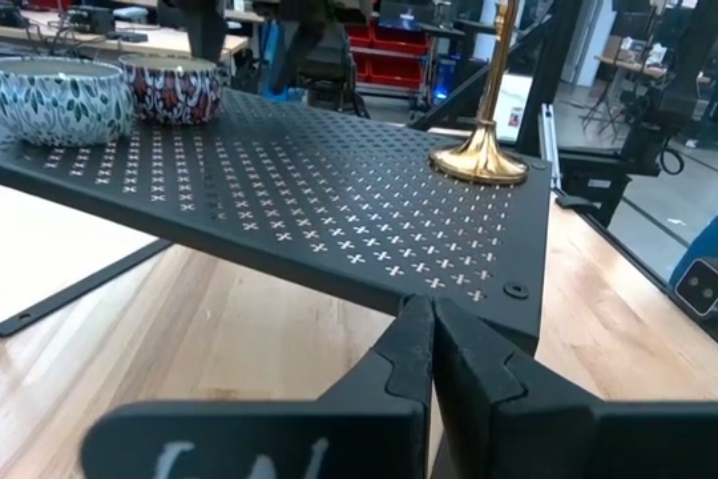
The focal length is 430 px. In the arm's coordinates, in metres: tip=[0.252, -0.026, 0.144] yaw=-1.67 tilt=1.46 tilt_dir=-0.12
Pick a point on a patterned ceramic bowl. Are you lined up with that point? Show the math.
Patterned ceramic bowl: at (176, 84)
Spot straight below the gripper: below the image
Gap right in the image ~ -0.145 m
Gap up in the image ~ 0.181 m
Image right, in the arm's axes = (cos(yaw), sin(yaw)) = (cos(-1.67), sin(-1.67)) = (-0.099, -0.995)
Image up, in the arm's axes = (-sin(yaw), cos(yaw)) = (0.995, -0.099)
Move = gap right * image right + gap up * image up = -0.145 * (-0.099, -0.995) + 0.181 * (0.995, -0.099) = (0.194, 0.126) m
New position = tip + move = (0.252, -0.026) + (0.194, 0.126) = (0.446, 0.100) m
Length of the move = sqrt(0.194**2 + 0.126**2) = 0.231 m
Lined up (within 0.02 m)? 0.231 >= 0.02, so no
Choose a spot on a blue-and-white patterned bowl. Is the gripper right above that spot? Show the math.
Blue-and-white patterned bowl: at (61, 100)
Spot straight below the gripper: below the image
Gap right in the image ~ -0.177 m
Gap up in the image ~ 0.128 m
Image right, in the arm's axes = (cos(yaw), sin(yaw)) = (cos(-1.67), sin(-1.67)) = (-0.099, -0.995)
Image up, in the arm's axes = (-sin(yaw), cos(yaw)) = (0.995, -0.099)
Move = gap right * image right + gap up * image up = -0.177 * (-0.099, -0.995) + 0.128 * (0.995, -0.099) = (0.145, 0.163) m
New position = tip + move = (0.252, -0.026) + (0.145, 0.163) = (0.397, 0.137) m
Length of the move = sqrt(0.145**2 + 0.163**2) = 0.218 m
Lined up (within 0.02 m)? 0.218 >= 0.02, so no
